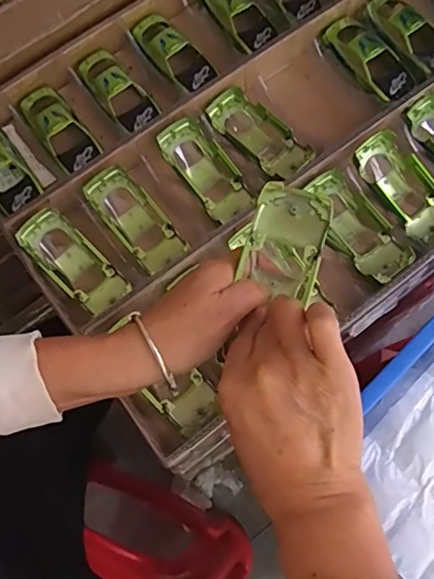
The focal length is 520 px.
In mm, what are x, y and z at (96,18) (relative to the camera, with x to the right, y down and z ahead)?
(-142, -321, 635)

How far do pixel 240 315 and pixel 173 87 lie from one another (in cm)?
36.5

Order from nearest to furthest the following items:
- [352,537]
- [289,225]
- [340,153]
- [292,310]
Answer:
[352,537], [292,310], [289,225], [340,153]

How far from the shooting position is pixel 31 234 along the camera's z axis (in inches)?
22.27

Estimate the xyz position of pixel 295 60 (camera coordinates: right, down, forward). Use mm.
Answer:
(96, -278, 635)

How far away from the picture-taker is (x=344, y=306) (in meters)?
0.53

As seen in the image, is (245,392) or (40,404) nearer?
(245,392)

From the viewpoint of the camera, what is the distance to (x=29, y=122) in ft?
2.05

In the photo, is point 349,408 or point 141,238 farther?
point 141,238

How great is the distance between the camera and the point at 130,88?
0.62 m

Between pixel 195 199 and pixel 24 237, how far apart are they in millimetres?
185

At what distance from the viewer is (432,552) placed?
438mm

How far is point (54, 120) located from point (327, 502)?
503 millimetres

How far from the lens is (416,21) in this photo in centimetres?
60.8

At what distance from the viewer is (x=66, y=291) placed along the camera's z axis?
1.831 feet

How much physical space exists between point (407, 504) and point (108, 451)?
64.5cm

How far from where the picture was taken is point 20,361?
31.5cm

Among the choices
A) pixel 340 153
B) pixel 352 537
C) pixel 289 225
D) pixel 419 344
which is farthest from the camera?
pixel 340 153

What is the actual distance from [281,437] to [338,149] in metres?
0.36

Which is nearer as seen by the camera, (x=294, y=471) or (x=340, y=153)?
(x=294, y=471)

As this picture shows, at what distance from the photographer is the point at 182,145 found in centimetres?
59.7

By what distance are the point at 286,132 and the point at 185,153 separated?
0.387 feet

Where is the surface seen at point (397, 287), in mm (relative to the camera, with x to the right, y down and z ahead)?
(180, -2, 512)
